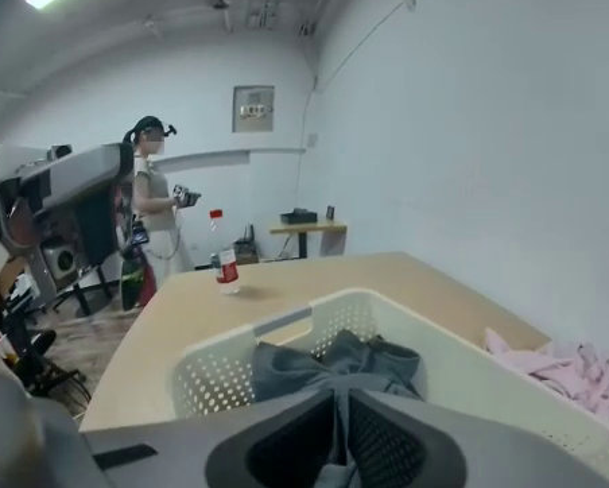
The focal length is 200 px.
depth check: the point at column 232, row 208 vs the point at column 458, row 308, which is farther
a: the point at column 232, row 208
b: the point at column 458, row 308
a
Who's farther from the camera here, the point at column 231, row 215 or the point at column 522, row 225?
a: the point at column 231, row 215
b: the point at column 522, row 225
a
which is nearer, the point at column 445, row 170 or the point at column 208, row 146
a: the point at column 208, row 146
b: the point at column 445, row 170
b
Please tell me the depth of the point at column 255, row 202 as seen from the camera.
a: 2.61 metres
b: 5.46 metres
c: 1.25 metres
d: 11.41 metres
a
I'm wondering how far the point at column 458, row 308 is from the point at column 255, row 202.
a: 2.50 metres
b: 1.51 metres
a
